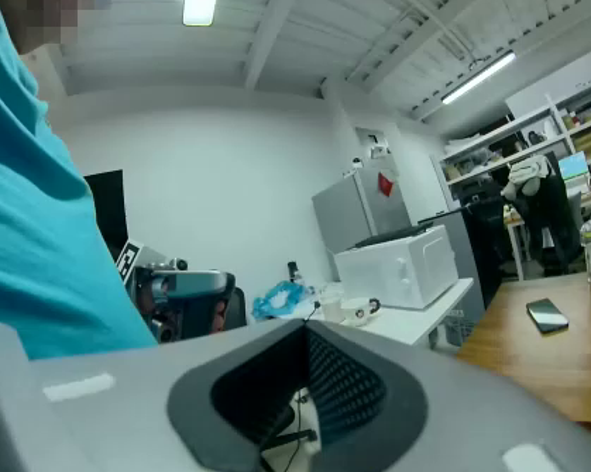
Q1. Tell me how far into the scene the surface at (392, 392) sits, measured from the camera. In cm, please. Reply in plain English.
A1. The depth is 5.3 cm.

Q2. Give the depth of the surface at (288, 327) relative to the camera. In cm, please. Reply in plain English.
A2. Close to 9.9 cm.

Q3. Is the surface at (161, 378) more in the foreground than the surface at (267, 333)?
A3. Yes

